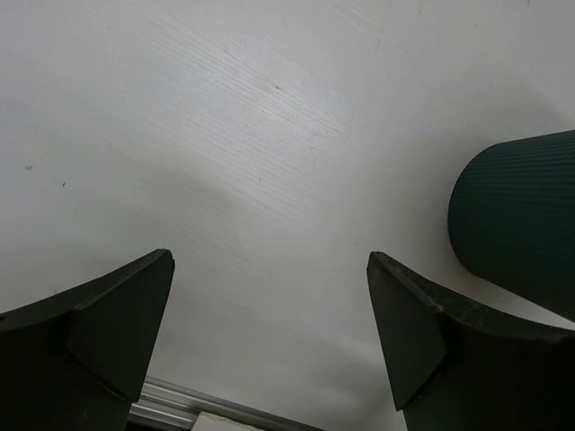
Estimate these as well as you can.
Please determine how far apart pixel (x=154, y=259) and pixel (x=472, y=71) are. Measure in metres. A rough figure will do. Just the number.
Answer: 0.39
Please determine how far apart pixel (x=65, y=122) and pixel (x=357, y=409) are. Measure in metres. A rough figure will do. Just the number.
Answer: 0.41
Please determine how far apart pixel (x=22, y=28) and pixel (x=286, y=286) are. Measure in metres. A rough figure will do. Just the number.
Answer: 0.30
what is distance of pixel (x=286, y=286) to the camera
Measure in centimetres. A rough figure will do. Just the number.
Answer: 35
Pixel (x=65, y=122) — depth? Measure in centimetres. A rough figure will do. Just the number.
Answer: 28
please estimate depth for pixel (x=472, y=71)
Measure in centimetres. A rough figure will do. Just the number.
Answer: 37
